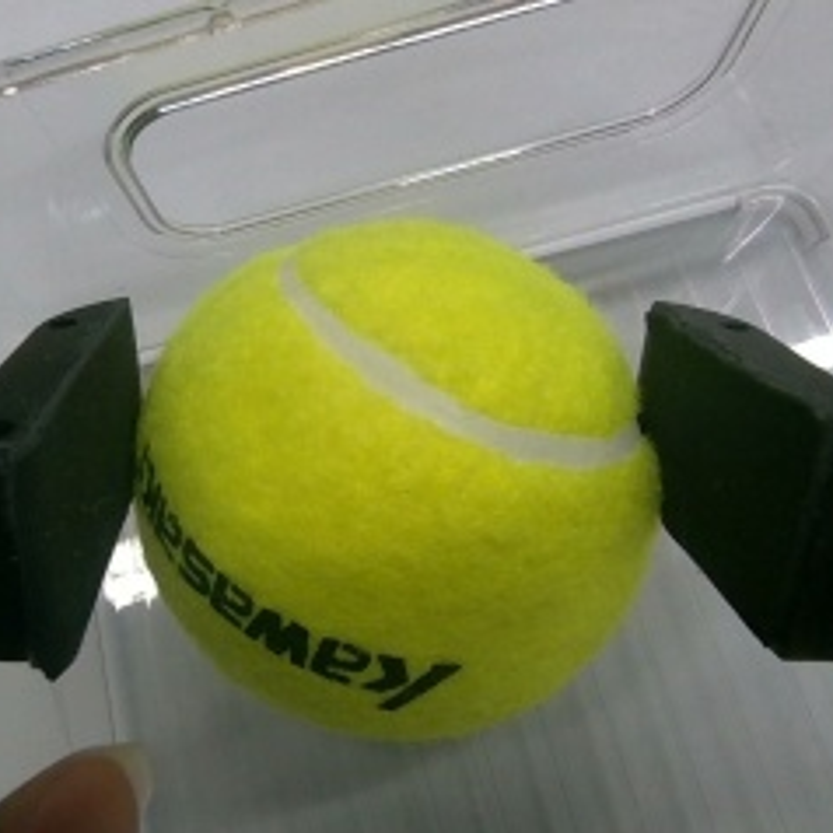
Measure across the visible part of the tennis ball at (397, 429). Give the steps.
Physical span ≈ 6.2 cm
Edge pixels: (397, 222), (397, 736)
Apparent span = 736 - 222 = 514 px
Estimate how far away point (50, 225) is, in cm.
16.7
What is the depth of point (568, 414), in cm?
8.5
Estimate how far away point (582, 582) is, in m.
0.084
